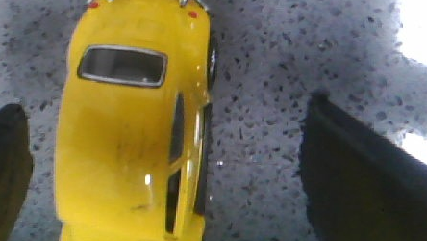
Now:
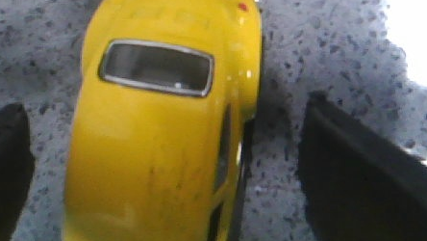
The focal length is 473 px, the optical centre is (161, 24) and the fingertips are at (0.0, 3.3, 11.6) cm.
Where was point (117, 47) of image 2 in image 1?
[94, 51]
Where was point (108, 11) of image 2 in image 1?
[87, 22]
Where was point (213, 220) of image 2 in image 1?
[170, 184]
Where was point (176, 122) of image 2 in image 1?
[138, 107]
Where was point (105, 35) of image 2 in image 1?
[84, 42]
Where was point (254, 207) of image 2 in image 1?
[217, 179]
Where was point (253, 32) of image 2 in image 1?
[202, 34]
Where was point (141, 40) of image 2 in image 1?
[111, 45]
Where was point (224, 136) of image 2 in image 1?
[177, 117]
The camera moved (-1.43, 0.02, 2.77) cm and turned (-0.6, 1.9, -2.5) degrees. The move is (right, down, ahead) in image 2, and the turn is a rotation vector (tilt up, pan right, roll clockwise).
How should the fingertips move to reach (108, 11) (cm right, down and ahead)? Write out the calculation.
Match in image 1: (87, 22)
Lens distortion: small
With the camera's turn undone = (87, 22) rotated by (0.6, -1.9, 2.5) degrees = (71, 13)
Disparity in x = 71 − 108 = -37 px
Pixels from centre = 71 − 161 = -90 px
Depth = (focal length × move right − pixels from centre × move ahead) ÷ disparity = (473 × (-1.43) − (-90) × 2.77) ÷ (-37) = (-676.39 − (-249.3)) ÷ (-37) = -427.09 ÷ (-37) = 11.5 cm
Right of the camera = (x − centre x) × depth ÷ focal length = (108 − 161) × 11.5 ÷ 473 = -1.3 cm
Down from the camera = (y − centre y) × depth ÷ focal length = (11 − 24) × 11.5 ÷ 473 = -0.3 cm
Offset = (right, down, depth) − fingertips = (-1.3, -0.3, 11.5) − (0.0, 3.3, 11.6) = (-1.3, -3.6, -0.1) cm
If I closed now, would that point be between the fingertips? no
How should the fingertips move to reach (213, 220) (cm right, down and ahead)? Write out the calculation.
Match in image 1: (170, 184)
Lens distortion: small
With the camera's turn undone = (170, 184) rotated by (0.6, -1.9, 2.5) degrees = (147, 178)
Disparity in x = 147 − 213 = -66 px
Pixels from centre = 147 − 161 = -14 px
Depth = (focal length × move right − pixels from centre × move ahead) ÷ disparity = (473 × (-1.43) − (-14) × 2.77) ÷ (-66) = (-676.39 − (-38.78)) ÷ (-66) = -637.61 ÷ (-66) = 9.7 cm
Right of the camera = (x − centre x) × depth ÷ focal length = (213 − 161) × 9.7 ÷ 473 = 1.1 cm
Down from the camera = (y − centre y) × depth ÷ focal length = (220 − 24) × 9.7 ÷ 473 = 4.0 cm
Offset = (right, down, depth) − fingertips = (1.1, 4.0, 9.7) − (0.0, 3.3, 11.6) = (1.1, 0.7, -1.9) cm
If I closed now, would that point be between the fingertips? yes
